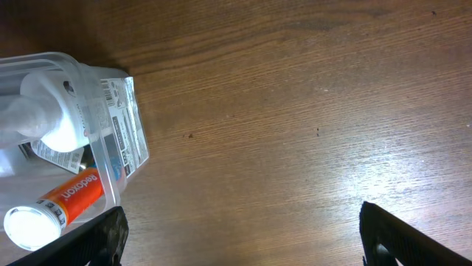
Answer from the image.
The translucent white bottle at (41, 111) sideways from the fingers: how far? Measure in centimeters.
left by 12.8cm

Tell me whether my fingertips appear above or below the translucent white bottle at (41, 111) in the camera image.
below

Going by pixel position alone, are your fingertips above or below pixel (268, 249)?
above

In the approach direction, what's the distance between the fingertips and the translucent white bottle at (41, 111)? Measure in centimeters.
7.6cm

